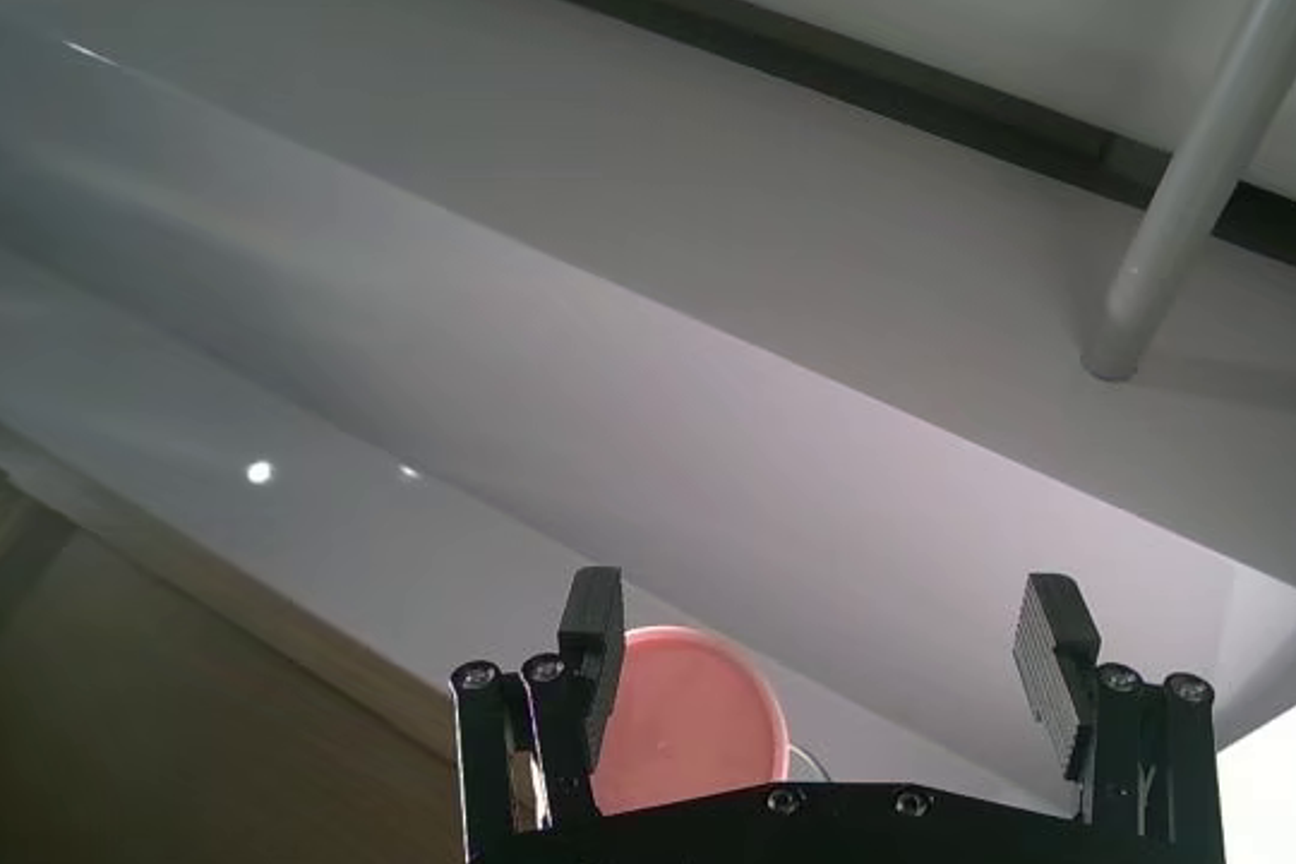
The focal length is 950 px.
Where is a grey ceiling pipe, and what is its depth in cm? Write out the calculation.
Position in the image: (1210, 135)
Edges: (1199, 111), (1258, 143)
Size in pixels = √((1258 − 1199)² + (143 − 111)²) = 67 px
Real size ≈ 4.3 cm
Depth = focal length × real size / size in pixels = 950 × 4.3 / 67 = 61.0 cm
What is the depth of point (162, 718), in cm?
118.2
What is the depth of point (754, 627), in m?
1.155
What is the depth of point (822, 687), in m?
1.181
